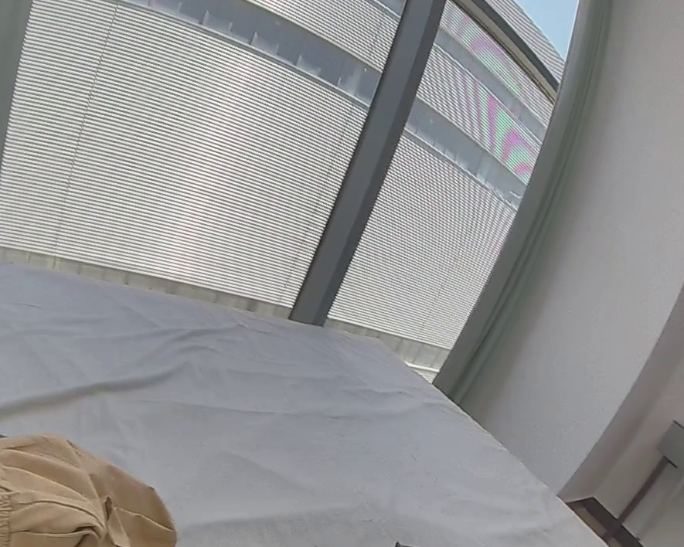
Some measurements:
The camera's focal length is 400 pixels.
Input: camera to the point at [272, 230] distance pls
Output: 159.2 centimeters
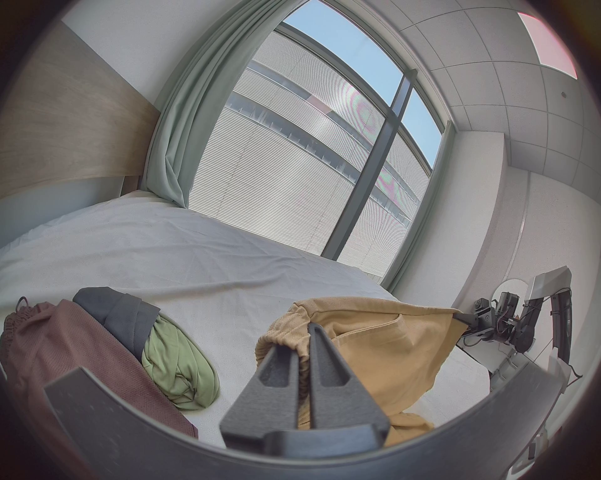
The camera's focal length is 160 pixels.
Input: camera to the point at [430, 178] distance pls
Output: 169.0 centimeters
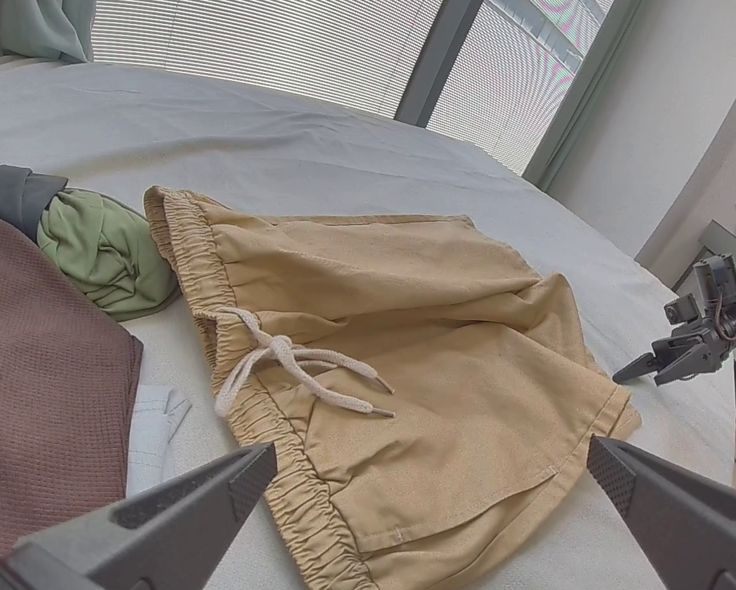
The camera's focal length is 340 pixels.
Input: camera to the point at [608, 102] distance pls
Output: 148.6 centimeters
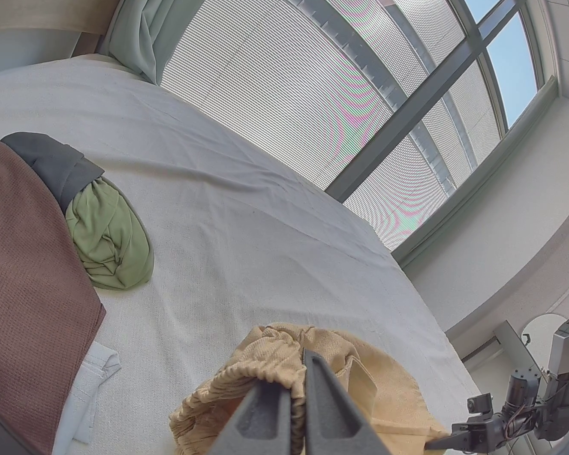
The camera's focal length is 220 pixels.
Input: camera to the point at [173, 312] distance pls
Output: 22.8 centimeters
